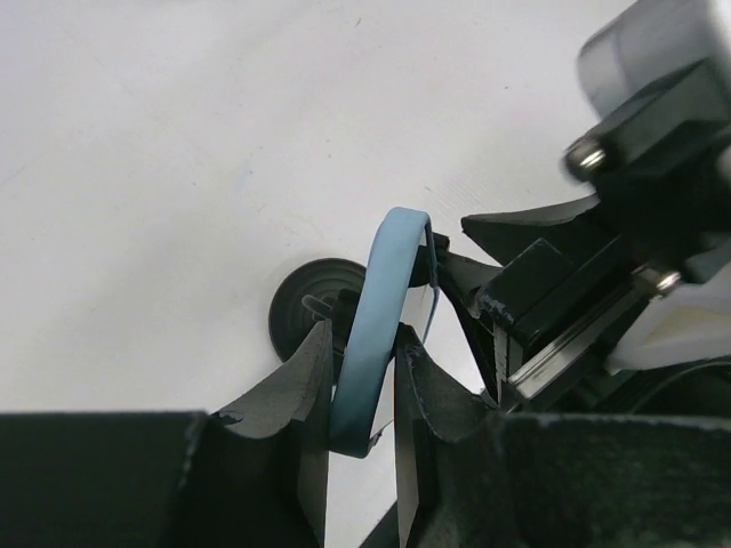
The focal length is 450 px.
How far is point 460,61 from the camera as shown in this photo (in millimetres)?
453

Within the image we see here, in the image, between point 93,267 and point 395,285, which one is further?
point 93,267

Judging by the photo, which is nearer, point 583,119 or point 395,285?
point 395,285

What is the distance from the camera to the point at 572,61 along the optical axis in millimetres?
469

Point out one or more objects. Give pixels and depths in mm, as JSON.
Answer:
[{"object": "light blue phone", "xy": [372, 332], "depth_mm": 129}]

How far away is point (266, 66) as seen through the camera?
42.7 centimetres

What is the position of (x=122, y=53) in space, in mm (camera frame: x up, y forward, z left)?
(212, 412, 228)

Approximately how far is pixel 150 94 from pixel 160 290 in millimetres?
184

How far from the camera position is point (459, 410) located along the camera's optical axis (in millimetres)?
78

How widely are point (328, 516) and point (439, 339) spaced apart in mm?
178

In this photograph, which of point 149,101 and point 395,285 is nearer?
point 395,285

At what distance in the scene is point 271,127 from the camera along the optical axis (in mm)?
418

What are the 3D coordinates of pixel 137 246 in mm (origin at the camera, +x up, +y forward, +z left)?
(31, 388, 201)

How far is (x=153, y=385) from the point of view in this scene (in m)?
0.37

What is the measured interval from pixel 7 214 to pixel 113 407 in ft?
0.62

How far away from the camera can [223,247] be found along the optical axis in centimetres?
39.6

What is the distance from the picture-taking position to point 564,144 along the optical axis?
1.486ft

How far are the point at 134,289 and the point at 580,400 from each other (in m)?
0.36
